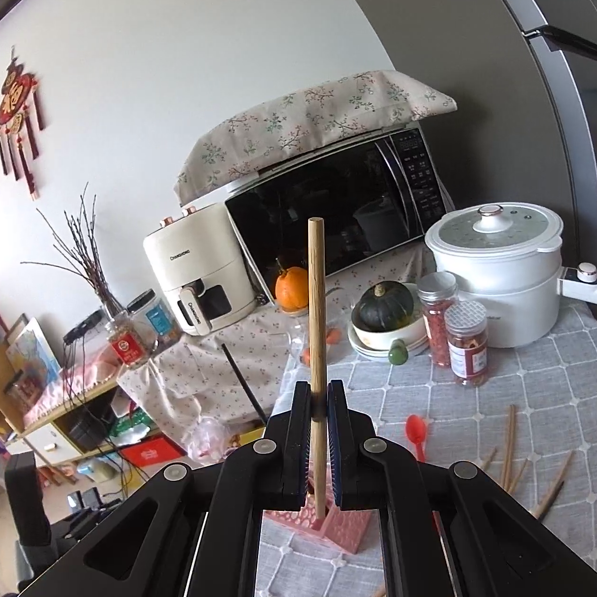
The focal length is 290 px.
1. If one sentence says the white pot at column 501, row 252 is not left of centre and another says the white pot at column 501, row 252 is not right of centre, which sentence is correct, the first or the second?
The first
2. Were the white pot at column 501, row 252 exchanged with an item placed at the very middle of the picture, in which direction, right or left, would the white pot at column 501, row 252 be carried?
Left
